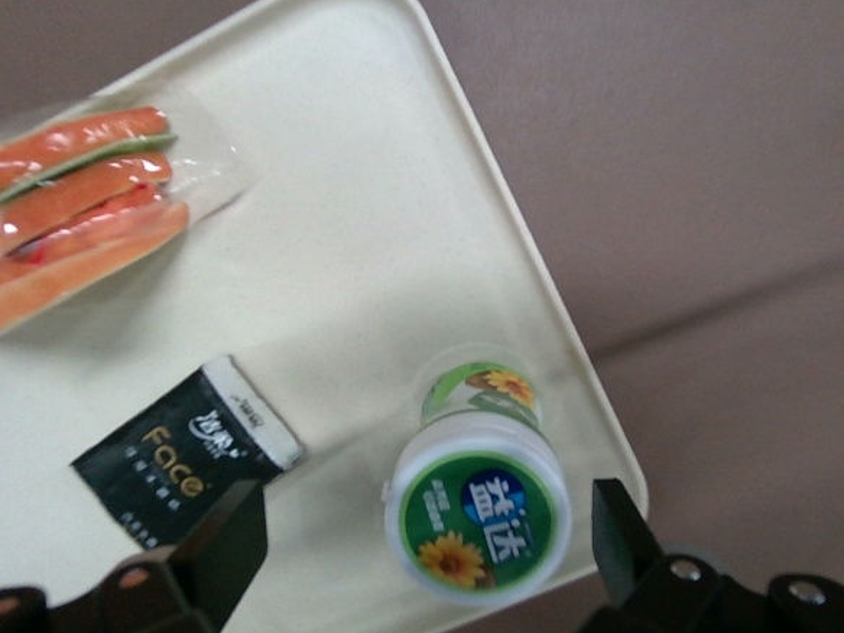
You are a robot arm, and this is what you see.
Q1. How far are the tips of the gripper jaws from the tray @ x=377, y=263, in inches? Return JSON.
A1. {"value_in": 4.2}

